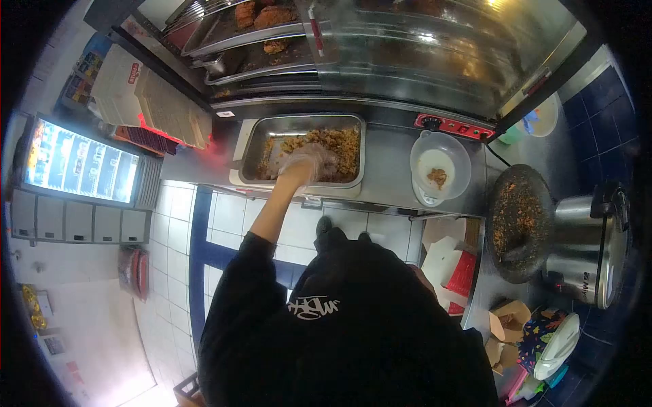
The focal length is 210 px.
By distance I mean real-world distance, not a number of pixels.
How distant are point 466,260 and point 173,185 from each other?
2157mm

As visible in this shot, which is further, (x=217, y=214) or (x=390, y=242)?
(x=217, y=214)

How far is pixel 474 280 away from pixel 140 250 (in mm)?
2694

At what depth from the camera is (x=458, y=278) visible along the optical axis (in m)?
0.707

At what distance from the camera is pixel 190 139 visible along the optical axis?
0.479 meters

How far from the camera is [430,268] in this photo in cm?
85.8

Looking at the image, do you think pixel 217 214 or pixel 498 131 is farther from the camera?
pixel 217 214

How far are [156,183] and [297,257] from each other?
5.093 feet

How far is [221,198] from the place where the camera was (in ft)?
4.965

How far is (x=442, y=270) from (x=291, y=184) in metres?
0.836

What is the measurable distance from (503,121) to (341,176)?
47.9 centimetres

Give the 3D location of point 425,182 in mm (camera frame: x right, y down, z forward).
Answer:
(253, -50, 494)

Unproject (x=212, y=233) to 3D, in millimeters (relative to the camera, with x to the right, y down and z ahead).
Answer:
(-915, 250, 1478)

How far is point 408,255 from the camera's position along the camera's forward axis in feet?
4.200

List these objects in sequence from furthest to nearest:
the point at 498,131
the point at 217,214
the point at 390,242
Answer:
the point at 217,214 > the point at 390,242 > the point at 498,131

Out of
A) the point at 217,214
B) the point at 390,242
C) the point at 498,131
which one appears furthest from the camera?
the point at 217,214

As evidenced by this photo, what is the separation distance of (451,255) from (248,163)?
0.938m

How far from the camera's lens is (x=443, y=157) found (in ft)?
1.577

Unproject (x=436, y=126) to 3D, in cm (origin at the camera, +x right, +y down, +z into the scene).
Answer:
(27.9, -19.3, 45.9)

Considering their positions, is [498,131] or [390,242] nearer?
[498,131]

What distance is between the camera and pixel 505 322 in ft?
1.222

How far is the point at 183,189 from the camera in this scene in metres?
1.536

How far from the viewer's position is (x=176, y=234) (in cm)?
156.1
